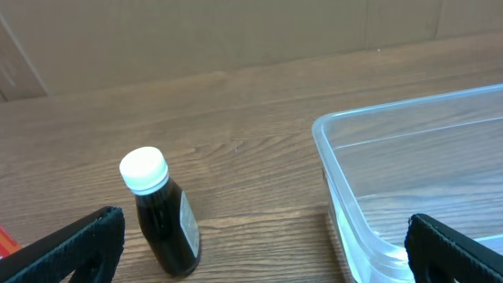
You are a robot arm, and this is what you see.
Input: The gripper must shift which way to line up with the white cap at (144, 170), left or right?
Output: left
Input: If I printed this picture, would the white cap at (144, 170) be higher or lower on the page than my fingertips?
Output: Higher.
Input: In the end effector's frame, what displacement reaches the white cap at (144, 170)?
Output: Left: 8.1 centimeters, down: 4.6 centimeters, forward: 9.3 centimeters.
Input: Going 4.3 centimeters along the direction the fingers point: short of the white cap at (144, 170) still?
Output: Yes.
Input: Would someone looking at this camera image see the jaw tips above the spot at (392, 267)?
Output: Yes.
